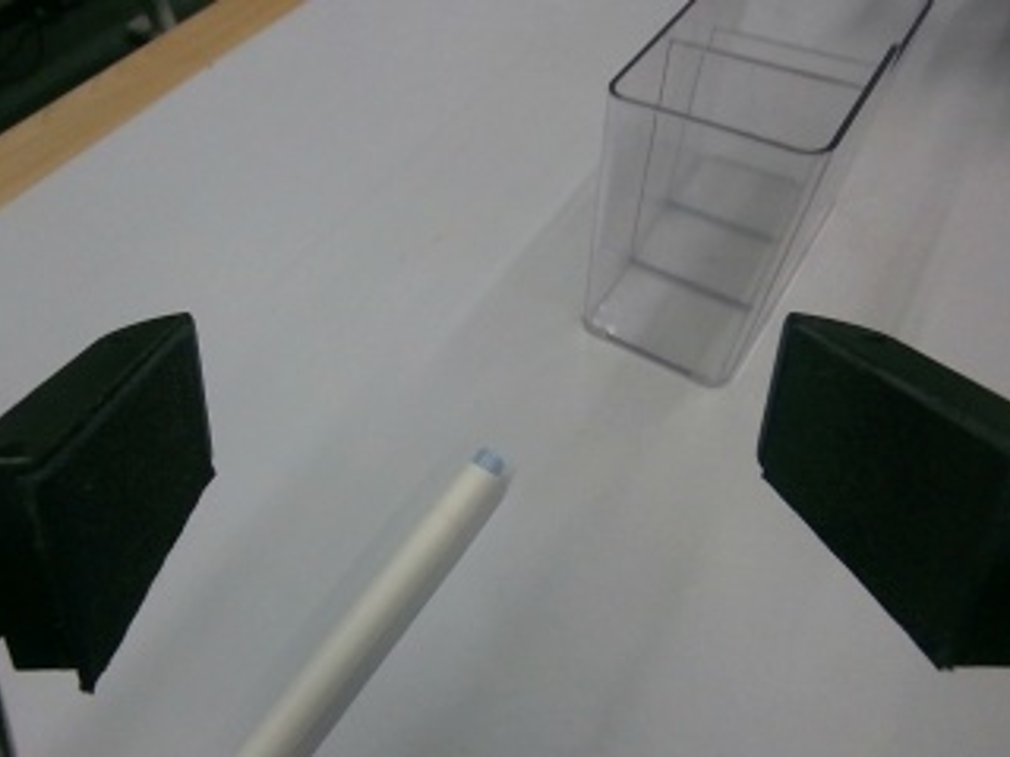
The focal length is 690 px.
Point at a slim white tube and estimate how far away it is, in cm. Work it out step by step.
Location: (386, 607)
Endpoints: (360, 599), (403, 631)
Span in the image = sqrt((403 - 360)**2 + (631 - 599)**2) = 54 px
True span ~ 1.7 cm
Depth = focal length * true span / span in the image = 690 * 1.7 / 54 = 21.7 cm
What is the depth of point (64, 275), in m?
0.33
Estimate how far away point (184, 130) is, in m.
0.38
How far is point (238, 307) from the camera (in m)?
0.30
